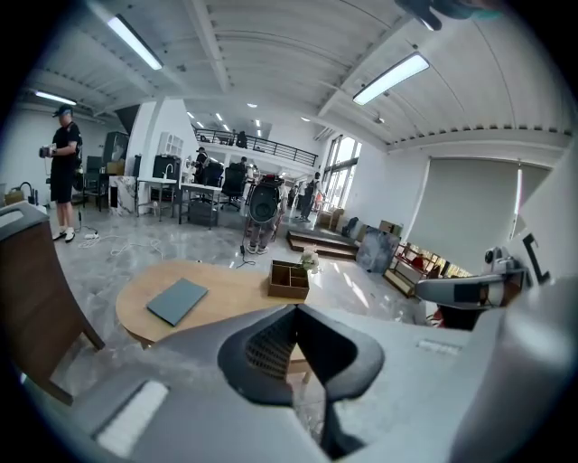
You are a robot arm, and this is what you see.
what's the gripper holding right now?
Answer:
it isn't holding anything, its jaws are empty.
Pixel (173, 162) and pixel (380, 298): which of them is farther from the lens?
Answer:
Pixel (173, 162) is deeper.
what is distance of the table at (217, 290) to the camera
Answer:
Its depth is about 0.5 m.
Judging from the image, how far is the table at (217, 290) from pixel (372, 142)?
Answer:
Around 3.6 m, point to point.
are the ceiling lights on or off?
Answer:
the ceiling lights are on.
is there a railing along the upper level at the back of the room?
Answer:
yes, there is
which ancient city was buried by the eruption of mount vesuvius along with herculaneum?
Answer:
pompeii
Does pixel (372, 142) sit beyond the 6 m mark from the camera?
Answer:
No
